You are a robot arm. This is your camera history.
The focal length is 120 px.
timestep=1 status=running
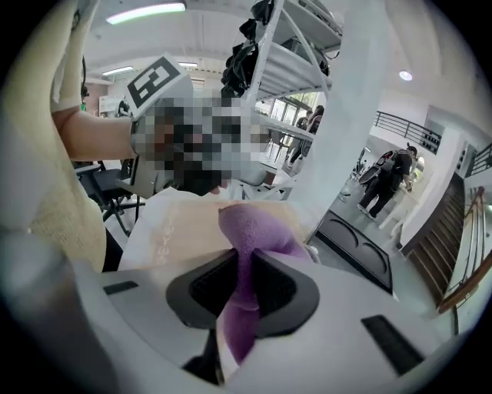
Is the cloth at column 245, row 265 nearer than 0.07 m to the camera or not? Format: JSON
{"answer": false}

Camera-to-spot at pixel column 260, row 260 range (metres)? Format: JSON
{"answer_m": 0.087}

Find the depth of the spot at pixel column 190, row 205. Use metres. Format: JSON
{"answer_m": 0.276}

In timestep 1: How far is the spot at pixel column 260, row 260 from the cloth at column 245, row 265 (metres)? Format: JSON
{"answer_m": 0.019}

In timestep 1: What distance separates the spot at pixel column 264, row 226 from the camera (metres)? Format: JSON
{"answer_m": 0.111}

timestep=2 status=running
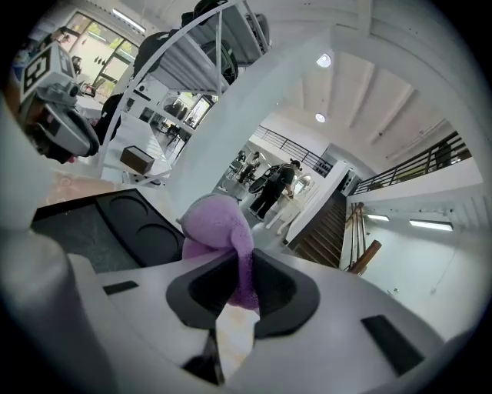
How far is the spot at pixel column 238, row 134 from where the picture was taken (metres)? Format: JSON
{"answer_m": 0.671}

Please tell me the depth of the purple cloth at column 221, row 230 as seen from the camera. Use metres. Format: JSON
{"answer_m": 0.103}

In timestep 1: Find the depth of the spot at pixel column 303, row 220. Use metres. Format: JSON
{"answer_m": 0.325}

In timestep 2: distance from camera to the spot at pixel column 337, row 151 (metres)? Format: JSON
{"answer_m": 4.446}

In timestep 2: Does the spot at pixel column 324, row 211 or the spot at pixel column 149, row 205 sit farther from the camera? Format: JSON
{"answer": "spot at pixel column 324, row 211"}

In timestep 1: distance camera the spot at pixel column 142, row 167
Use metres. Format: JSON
{"answer_m": 0.095}

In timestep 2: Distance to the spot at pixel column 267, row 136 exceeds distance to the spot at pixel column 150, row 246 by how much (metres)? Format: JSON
{"answer_m": 5.587}

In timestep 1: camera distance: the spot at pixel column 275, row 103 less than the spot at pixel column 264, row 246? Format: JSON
{"answer": false}

